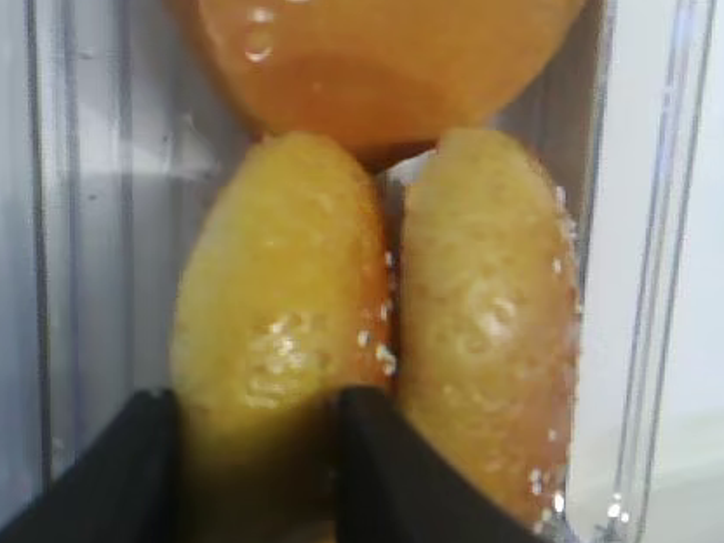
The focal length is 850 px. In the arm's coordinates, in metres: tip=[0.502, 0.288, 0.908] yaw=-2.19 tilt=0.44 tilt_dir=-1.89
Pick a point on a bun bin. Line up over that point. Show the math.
Bun bin: pixel (46, 256)
Spot straight below the gripper: (255, 482)
Error right in the image ≈ -0.013 m
Error up in the image ≈ 0.020 m
Image right, in the arm's axes = (cos(yaw), sin(yaw)) = (cos(-2.19), sin(-2.19)) = (-0.580, -0.814)
Image up, in the arm's axes = (-sin(yaw), cos(yaw)) = (0.814, -0.580)
Move = error right × image right + error up × image up = -0.013 × (-0.580, -0.814) + 0.020 × (0.814, -0.580) = (0.024, -0.001) m
Target = tip + move = (0.502, 0.288) + (0.024, -0.001) = (0.526, 0.287) m
Distance to move = √(0.024² + (-0.001)²) = 0.024 m
Lined up already (within 0.02 m)? 0.024 ≥ 0.02, so no
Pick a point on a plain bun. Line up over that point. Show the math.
Plain bun: pixel (376, 13)
Spot straight below the gripper: (255, 482)
Error right in the image ≈ 0.046 m
Error up in the image ≈ 0.067 m
Image right, in the arm's axes = (cos(yaw), sin(yaw)) = (cos(-2.19), sin(-2.19)) = (-0.580, -0.814)
Image up, in the arm's axes = (-sin(yaw), cos(yaw)) = (0.814, -0.580)
Move = error right × image right + error up × image up = 0.046 × (-0.580, -0.814) + 0.067 × (0.814, -0.580) = (0.028, -0.076) m
Target = tip + move = (0.502, 0.288) + (0.028, -0.076) = (0.530, 0.212) m
Distance to move = √(0.028² + (-0.076)²) = 0.081 m
Lined up already (within 0.02 m)? 0.081 ≥ 0.02, so no
